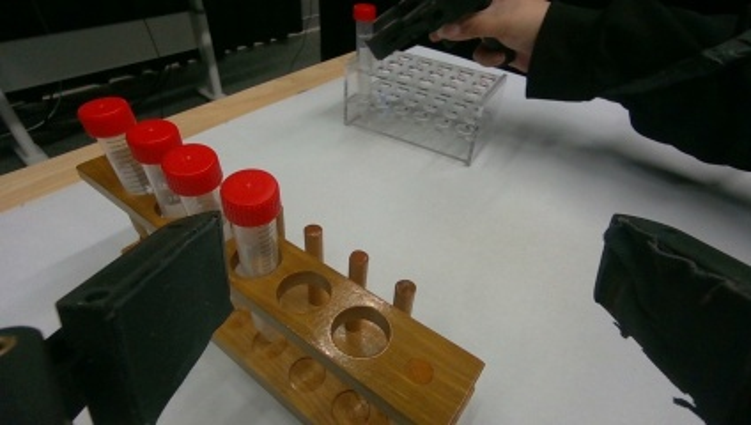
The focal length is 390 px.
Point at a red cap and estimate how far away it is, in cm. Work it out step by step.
Pixel: (192, 169)
Edge pixels: (165, 177), (219, 162)
Size in the image = √((219 - 165)² + (177 - 162)²) = 56 px
True size ≈ 2.0 cm
Distance from the camera = focal length · true size / size in the image = 390 · 2.0 / 56 = 13.9 cm
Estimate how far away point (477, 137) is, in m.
0.385
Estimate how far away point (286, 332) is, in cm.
15.2
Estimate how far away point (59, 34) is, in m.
1.312
